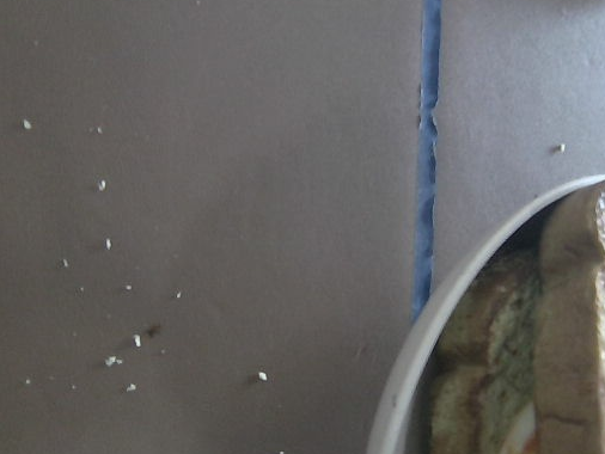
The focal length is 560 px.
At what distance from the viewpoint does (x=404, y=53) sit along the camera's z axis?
235 mm

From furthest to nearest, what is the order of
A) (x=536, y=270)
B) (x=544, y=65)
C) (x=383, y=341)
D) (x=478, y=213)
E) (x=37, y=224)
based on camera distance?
(x=544, y=65) > (x=478, y=213) > (x=383, y=341) > (x=37, y=224) > (x=536, y=270)

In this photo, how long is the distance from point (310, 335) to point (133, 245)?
0.240ft

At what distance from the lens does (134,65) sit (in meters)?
0.191

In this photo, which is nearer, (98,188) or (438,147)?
(98,188)

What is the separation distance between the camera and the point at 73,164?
0.182 metres

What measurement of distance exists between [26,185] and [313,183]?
3.88 inches

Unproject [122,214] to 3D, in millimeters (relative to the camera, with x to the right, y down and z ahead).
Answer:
(-60, -4, 188)

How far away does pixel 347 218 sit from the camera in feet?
0.725

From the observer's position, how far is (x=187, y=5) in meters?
0.199

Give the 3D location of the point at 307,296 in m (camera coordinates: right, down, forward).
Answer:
(0.002, 0.027, 0.213)

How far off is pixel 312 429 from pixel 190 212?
9.4 cm

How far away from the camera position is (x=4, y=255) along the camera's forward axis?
0.174m

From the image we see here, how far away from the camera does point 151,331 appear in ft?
0.622

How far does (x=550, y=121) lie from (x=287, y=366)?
0.174 m

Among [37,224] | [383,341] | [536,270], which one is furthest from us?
[383,341]

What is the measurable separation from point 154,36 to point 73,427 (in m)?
0.132

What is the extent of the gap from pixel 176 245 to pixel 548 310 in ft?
0.395

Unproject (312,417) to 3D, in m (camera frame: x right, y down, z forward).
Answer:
(0.004, 0.073, 0.211)

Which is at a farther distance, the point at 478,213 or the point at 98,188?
the point at 478,213

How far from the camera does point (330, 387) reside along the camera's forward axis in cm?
21.5

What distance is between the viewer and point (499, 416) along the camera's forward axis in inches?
5.86

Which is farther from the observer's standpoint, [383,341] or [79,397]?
[383,341]
